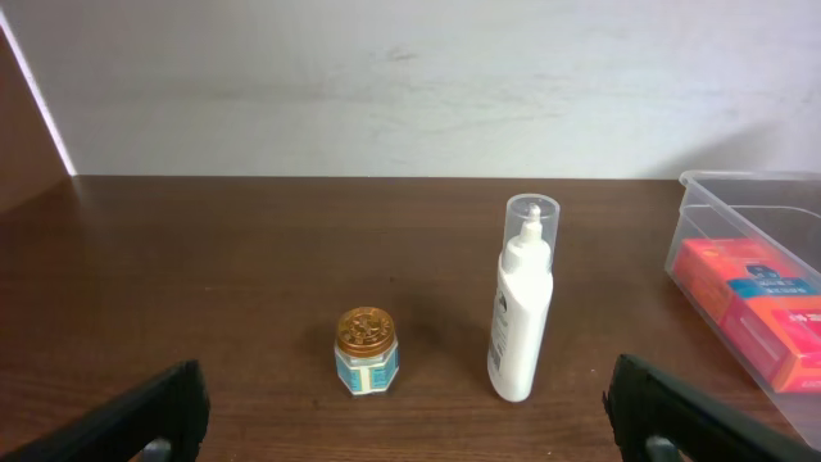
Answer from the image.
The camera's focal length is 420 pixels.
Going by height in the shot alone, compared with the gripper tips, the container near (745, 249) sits higher.
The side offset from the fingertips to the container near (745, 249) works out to 25 centimeters to the right.
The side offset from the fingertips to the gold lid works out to 3 centimeters to the left.
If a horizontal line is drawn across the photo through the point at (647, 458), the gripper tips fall above it.
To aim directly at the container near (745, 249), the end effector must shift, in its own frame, down.
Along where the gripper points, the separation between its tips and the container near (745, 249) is 20 centimeters.
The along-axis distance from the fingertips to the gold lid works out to 15 centimeters.
